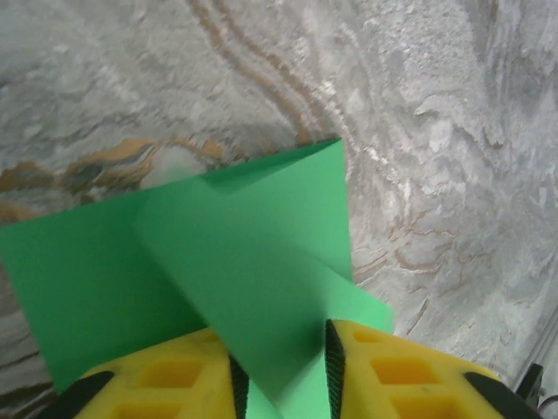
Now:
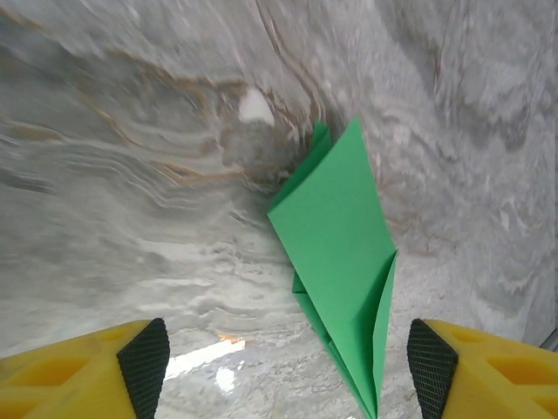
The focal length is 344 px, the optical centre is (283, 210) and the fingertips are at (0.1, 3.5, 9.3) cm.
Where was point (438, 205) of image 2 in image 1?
[478, 216]
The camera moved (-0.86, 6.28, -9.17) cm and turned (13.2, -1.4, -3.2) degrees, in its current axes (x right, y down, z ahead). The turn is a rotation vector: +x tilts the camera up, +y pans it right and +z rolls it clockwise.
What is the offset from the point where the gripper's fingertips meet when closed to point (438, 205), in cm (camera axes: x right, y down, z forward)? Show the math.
Same point in image 1: (478, 216)
Lens distortion: small
Without the rotation = (478, 216) rotated by (-13.2, 1.4, 3.2) degrees = (494, 310)
Shift in y = 310 - 205 = 105 px
Pixels from centre = 310 - 210 = 100 px
Depth = (focal length · move down - pixels from centre · move ahead) / shift = (344 · 6.28 - 100 · (-9.17)) / 105 = (2160.32 - (-917)) / 105 = 3077.32 / 105 = 29.3 cm
Right of the camera ≈ 13.4 cm
Down from the camera ≈ -0.4 cm
Offset = (right, down, depth) - fingertips = (13.4, -0.4, 29.3) - (0.1, 3.5, 9.3) = (13.3, -3.9, 20.0) cm
If I closed now, would that point be between the fingertips? no
